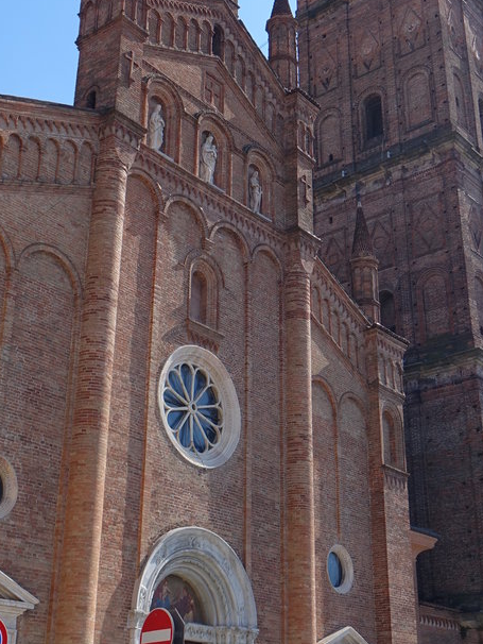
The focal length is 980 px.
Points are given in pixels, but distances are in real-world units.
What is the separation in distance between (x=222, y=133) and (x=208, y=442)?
25.0 ft

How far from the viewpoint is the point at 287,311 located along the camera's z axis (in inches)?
943

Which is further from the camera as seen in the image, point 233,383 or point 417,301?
point 417,301

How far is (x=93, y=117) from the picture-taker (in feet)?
64.5

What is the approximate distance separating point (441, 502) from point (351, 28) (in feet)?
66.6

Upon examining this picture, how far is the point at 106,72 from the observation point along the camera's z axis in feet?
67.3

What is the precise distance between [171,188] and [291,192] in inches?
192

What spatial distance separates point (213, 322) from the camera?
21764mm

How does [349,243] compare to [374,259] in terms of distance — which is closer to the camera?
[374,259]

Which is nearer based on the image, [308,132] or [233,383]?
[233,383]

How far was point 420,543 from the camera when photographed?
87.7ft

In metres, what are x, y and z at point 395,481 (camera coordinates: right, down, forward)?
(4.02, 4.17, 25.74)

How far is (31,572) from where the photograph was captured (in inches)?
645

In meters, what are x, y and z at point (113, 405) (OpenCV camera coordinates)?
(-2.42, 1.56, 18.38)

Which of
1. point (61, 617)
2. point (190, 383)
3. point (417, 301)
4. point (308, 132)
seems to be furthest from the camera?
point (417, 301)

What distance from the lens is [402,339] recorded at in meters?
27.4

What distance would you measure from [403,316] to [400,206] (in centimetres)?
423

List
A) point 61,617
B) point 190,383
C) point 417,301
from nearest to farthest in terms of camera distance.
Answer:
point 61,617 → point 190,383 → point 417,301

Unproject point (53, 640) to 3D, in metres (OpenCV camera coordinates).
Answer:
(-3.11, 5.25, 16.22)

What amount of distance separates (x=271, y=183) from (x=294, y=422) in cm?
638

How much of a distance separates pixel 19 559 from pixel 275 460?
7.49 metres

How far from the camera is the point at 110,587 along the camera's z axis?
56.8 feet

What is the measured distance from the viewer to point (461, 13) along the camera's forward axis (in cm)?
3871
